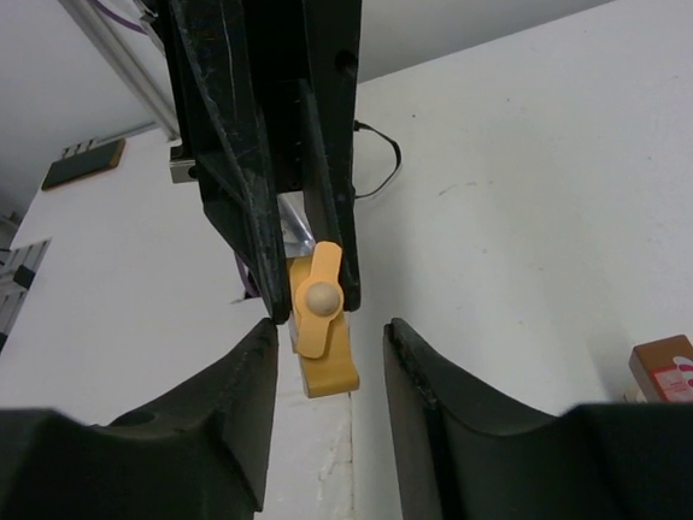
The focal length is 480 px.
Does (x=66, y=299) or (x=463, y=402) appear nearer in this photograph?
(x=463, y=402)

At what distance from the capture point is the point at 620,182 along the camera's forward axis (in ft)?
1.530

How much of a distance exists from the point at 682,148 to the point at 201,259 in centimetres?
54.3

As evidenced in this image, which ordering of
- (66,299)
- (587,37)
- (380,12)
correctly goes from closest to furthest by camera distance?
(587,37)
(66,299)
(380,12)

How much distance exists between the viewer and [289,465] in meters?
0.415

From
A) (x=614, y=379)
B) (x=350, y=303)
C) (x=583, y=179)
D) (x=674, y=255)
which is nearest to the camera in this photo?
(x=350, y=303)

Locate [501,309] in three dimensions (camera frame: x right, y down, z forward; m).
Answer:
(0.142, 0.046, 0.435)

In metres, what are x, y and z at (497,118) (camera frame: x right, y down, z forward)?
(0.182, -0.171, 0.573)

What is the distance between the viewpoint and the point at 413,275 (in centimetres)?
48.7

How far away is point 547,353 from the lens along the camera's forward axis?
0.399 metres

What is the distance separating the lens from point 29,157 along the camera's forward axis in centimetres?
94.3

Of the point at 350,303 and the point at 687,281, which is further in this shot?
the point at 687,281

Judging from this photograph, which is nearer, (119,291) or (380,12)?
(119,291)

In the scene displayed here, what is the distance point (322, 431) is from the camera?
1.386 ft

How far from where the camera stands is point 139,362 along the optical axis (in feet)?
1.774

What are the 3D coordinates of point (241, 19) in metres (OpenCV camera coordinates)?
(-0.032, -0.074, 0.144)

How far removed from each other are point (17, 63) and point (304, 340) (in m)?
0.907

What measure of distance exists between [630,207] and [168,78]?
0.661 meters

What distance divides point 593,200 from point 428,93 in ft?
0.908

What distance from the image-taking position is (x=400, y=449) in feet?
0.375

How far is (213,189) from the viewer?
190mm

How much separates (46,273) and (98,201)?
14.1cm

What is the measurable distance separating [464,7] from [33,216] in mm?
786
